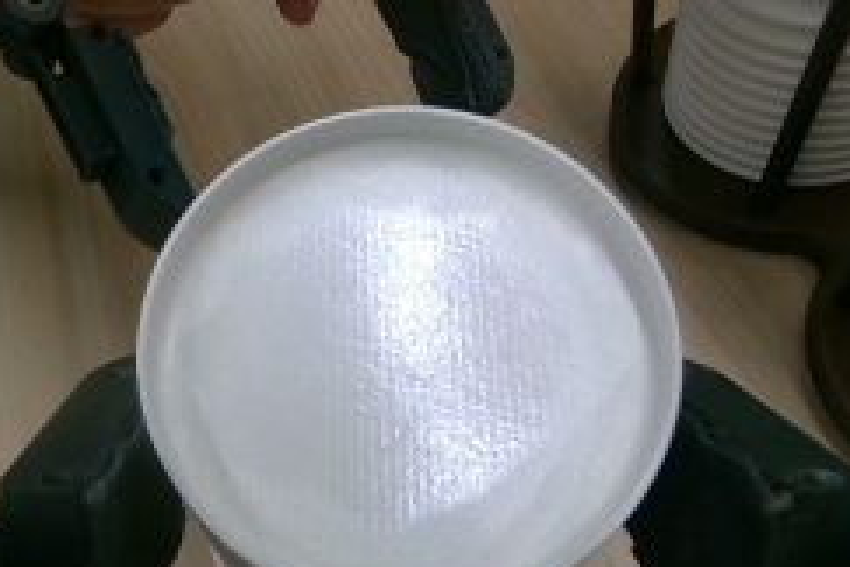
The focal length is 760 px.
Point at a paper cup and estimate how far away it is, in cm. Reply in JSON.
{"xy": [411, 351], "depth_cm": 8.2}
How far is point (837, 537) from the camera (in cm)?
6.8
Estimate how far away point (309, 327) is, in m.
0.08
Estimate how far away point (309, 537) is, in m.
0.07
